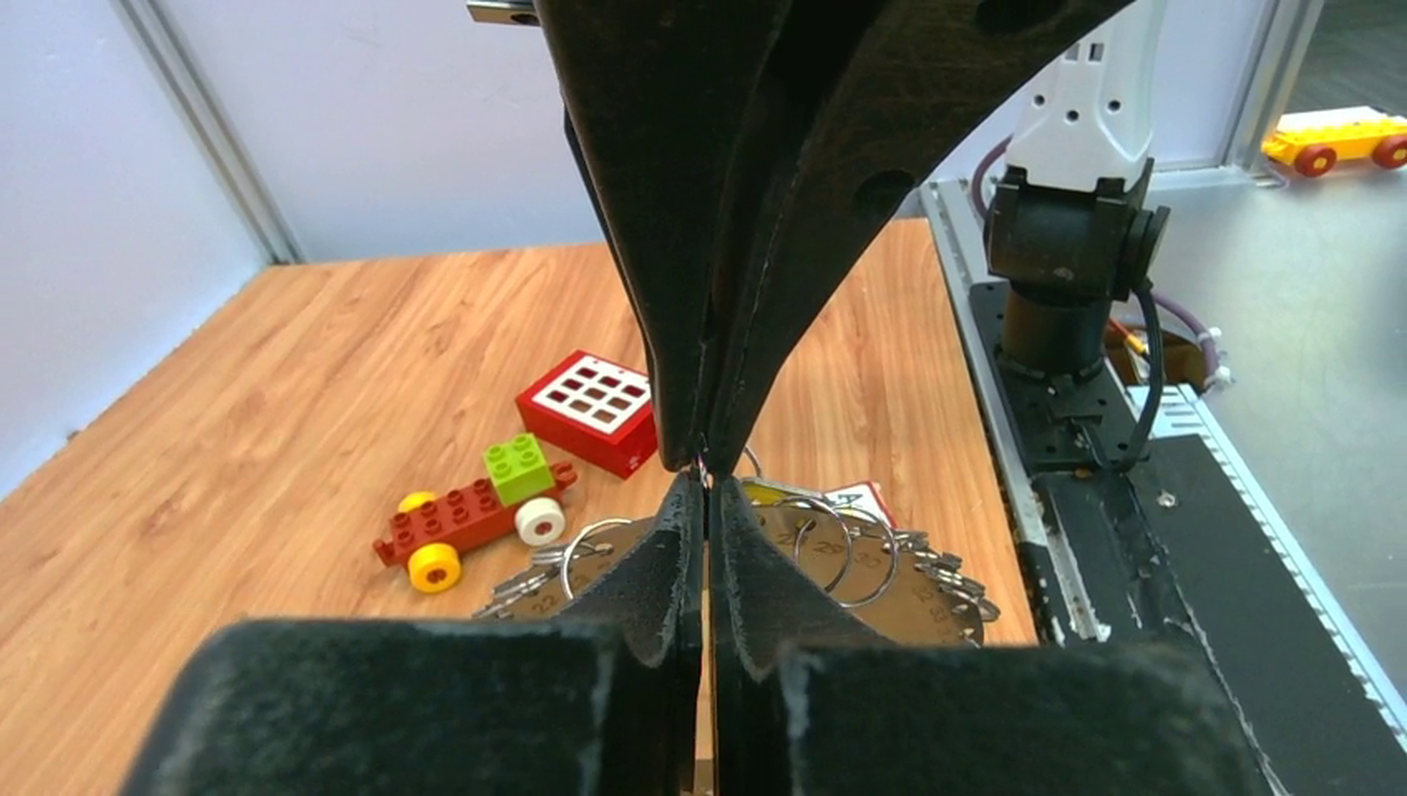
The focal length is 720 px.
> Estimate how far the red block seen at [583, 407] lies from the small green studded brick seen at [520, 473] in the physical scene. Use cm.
7.5 centimeters
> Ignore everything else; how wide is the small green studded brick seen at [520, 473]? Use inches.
1.2 inches
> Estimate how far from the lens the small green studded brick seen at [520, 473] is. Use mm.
411 millimeters
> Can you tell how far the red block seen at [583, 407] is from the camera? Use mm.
470 millimeters
